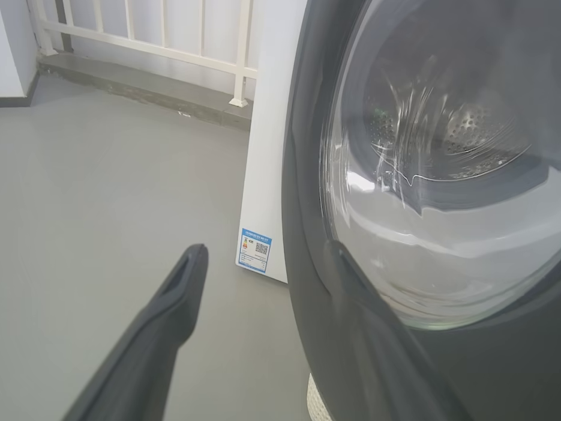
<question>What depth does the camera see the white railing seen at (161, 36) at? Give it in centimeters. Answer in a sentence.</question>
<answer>The distance between the lens and the white railing seen at (161, 36) is 124.7 centimeters.</answer>
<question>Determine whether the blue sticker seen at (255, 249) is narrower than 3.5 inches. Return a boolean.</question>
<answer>True</answer>
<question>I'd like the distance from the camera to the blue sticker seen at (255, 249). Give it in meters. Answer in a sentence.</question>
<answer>The depth of the blue sticker seen at (255, 249) is 0.611 meters.</answer>
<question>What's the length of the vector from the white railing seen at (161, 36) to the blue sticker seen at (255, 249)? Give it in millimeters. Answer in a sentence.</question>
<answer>Measured in 3D, the distance from the white railing seen at (161, 36) to the blue sticker seen at (255, 249) is 1108 millimeters.</answer>
